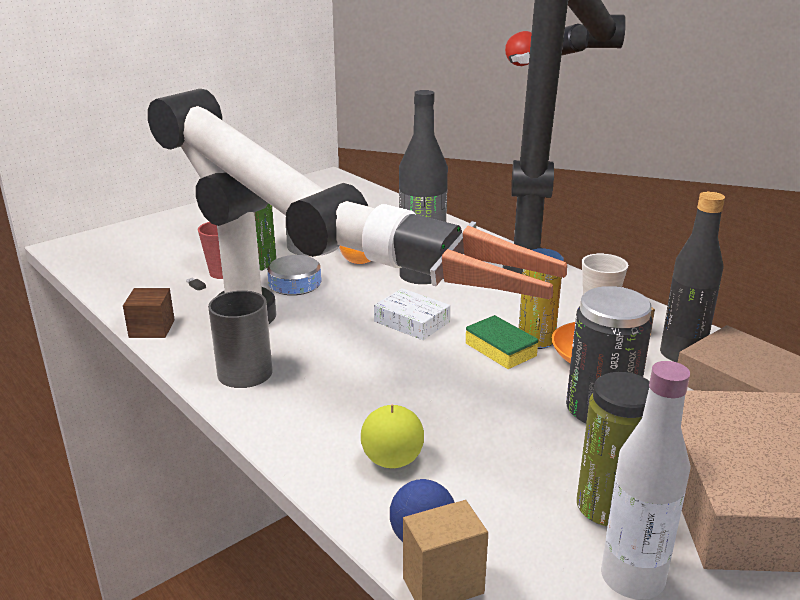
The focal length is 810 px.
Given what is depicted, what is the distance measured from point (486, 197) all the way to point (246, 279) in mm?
3190

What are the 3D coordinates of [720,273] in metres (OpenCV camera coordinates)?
(0.413, -0.034, 1.041)

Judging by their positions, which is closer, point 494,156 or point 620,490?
point 620,490

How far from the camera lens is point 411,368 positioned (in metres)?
1.088

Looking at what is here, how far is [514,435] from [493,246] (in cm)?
23.8

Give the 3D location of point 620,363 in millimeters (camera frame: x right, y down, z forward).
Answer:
(251, 72, 921)

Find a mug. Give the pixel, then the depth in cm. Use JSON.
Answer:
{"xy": [241, 338], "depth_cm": 101.3}

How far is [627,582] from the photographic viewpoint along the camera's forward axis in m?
0.738

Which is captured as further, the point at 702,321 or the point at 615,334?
the point at 702,321

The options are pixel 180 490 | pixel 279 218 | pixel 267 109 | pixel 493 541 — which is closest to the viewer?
pixel 493 541

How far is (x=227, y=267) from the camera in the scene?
45.14 inches

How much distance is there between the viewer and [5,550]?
6.693 feet

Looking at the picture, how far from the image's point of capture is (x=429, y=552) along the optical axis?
69.6cm

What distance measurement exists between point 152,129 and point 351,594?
1.249 meters

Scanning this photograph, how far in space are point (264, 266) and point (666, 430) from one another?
836 mm

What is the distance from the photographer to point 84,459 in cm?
168.1

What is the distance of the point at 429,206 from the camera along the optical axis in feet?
4.089

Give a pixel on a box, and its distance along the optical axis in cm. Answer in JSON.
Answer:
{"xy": [740, 364], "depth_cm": 101.2}

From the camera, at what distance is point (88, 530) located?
1752mm
